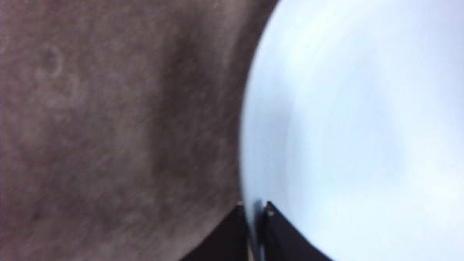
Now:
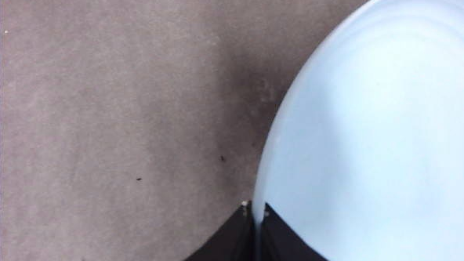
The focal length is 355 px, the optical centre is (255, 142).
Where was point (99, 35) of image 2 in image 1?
out of view
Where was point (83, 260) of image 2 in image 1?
out of view
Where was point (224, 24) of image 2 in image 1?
out of view
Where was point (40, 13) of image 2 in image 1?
out of view
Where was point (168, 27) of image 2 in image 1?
out of view
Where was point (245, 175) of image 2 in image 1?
out of view
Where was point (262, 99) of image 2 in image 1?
[45, 96]
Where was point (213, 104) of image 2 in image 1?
out of view
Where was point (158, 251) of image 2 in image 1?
out of view
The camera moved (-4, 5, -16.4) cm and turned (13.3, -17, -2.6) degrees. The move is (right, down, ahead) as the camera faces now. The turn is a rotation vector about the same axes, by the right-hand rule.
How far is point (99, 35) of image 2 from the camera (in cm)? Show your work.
In image 1: out of view, so can't triangulate
Depth by eye ≈ 33.7 cm
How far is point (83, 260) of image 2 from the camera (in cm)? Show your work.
In image 1: out of view, so can't triangulate
Depth by eye ≈ 29.0 cm
